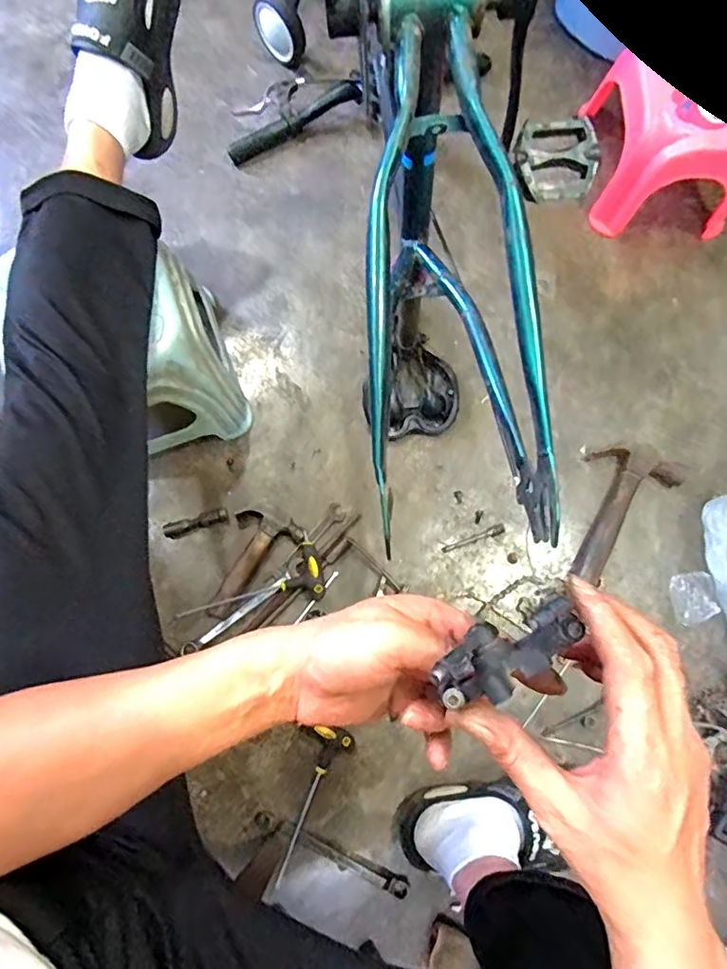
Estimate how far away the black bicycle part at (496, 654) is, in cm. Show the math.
Edges: (440, 702), (573, 602)
Physical span ≈ 8.9 cm
Apparent span = √((573 − 440)² + (702 − 602)²) = 166 px
Focal length ≈ 530 px
Distance from the camera = focal length × physical span ÷ apparent span = 530 × 8.9 ÷ 166 = 28.4 cm
